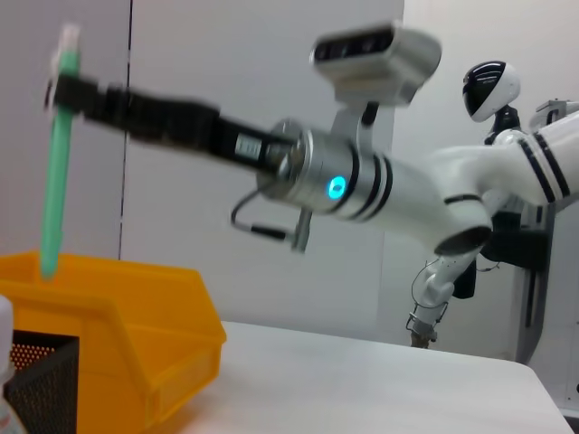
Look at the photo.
Q: So how far away from us is the surface at 477,389 in this picture (centimetres)? A rough figure will do.
A: approx. 61 cm
Q: Can you tell how far the surface at 391,316 is from the camera (centimetres)? A rough figure will do.
A: approx. 266 cm
Q: The surface at 377,347 to the surface at 477,389, how far (centimetres)? A rough figure will do.
A: approx. 15 cm
Q: What distance is there between the surface at 370,255 and the surface at 391,316 (centimetres)? A rough figure will do.
A: approx. 195 cm
